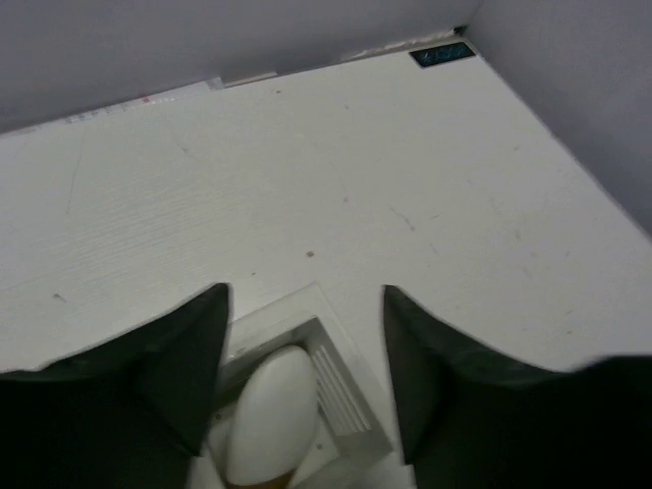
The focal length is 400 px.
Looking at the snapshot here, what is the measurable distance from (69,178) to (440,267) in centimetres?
35.3

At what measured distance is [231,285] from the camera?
0.340m

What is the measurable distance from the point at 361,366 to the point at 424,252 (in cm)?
22.1

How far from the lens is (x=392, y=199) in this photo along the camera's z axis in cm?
41.8

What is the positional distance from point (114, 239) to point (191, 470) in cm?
27.9

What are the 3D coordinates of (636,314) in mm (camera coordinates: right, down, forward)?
(336, 70, 418)

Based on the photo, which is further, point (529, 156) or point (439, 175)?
point (529, 156)

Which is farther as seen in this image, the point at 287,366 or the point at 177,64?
the point at 177,64

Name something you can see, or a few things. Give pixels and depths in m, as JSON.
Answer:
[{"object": "sponge", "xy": [270, 413], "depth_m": 0.218}]

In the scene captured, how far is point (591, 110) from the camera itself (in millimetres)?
521

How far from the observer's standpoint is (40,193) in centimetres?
34.1

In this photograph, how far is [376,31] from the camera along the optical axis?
528 millimetres

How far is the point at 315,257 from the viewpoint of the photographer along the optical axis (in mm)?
369

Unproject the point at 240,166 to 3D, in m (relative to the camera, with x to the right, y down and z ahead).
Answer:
(-0.077, -0.081, 0.396)

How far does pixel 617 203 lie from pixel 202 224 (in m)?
0.537

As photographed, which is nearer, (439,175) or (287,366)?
(287,366)

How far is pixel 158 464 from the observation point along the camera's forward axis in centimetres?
8.3

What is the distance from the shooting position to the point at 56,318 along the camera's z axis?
0.300 meters
